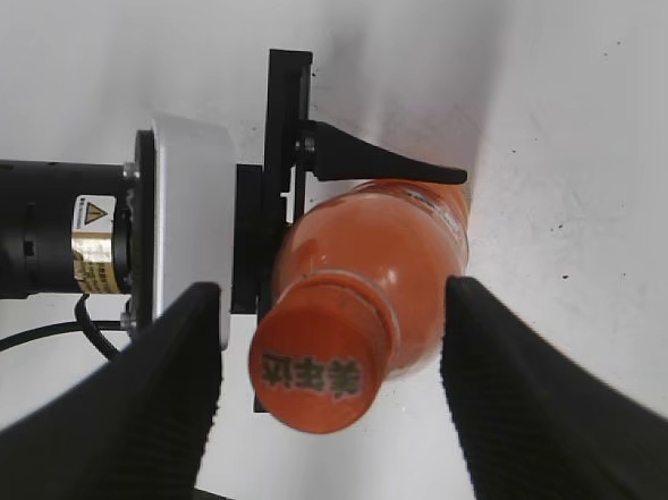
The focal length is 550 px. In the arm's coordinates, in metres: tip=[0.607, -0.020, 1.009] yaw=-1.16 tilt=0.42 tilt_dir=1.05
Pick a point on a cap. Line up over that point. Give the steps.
Cap: at (315, 369)
Spot straight below the gripper: (332, 324)
Offset right in the picture ≈ -0.001 m
Offset up in the picture ≈ -0.006 m
Picture right, in the arm's axes = (cos(yaw), sin(yaw)) = (cos(-1.16), sin(-1.16)) = (0.399, -0.917)
Picture up, in the arm's axes = (-sin(yaw), cos(yaw)) = (0.917, 0.399)
Move = offset right × picture right + offset up × picture up = -0.001 × (0.399, -0.917) + (-0.006) × (0.917, 0.399) = (-0.006, -0.001) m
Goal = tip + move = (0.607, -0.020) + (-0.006, -0.001) = (0.601, -0.021) m
Distance to move = √((-0.006)² + (-0.001)²) = 0.006 m
Lined up before moving (within 0.02 m)? 0.006 < 0.02, so yes
